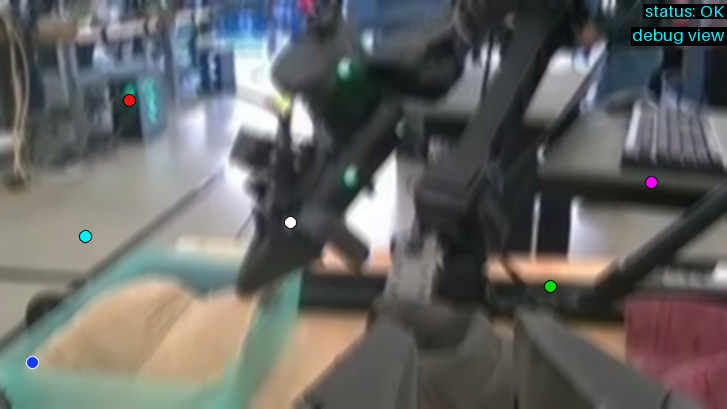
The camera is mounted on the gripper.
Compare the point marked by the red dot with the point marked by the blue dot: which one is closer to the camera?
The point marked by the blue dot.
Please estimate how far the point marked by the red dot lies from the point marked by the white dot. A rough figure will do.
4728 mm.
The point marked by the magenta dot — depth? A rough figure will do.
954 mm.
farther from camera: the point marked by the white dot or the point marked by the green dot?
The point marked by the green dot.
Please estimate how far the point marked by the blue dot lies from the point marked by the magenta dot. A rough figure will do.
815 mm.
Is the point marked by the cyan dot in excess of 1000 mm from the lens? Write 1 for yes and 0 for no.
1
